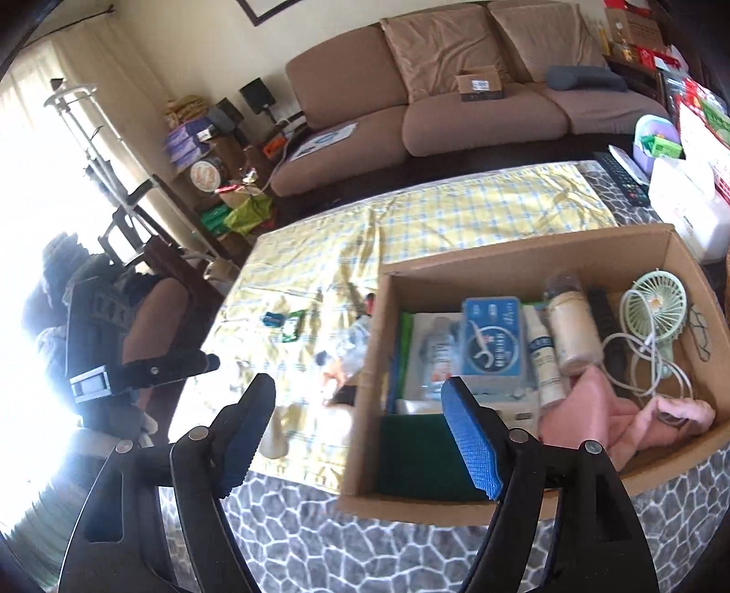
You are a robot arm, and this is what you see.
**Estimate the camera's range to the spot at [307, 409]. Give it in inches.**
12.8in

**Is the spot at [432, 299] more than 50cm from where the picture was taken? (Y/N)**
N

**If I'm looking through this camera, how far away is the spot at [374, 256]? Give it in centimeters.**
44.8cm

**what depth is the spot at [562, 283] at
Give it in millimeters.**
226mm

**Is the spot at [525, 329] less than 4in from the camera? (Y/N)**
N

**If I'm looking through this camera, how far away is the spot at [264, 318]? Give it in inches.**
18.0in

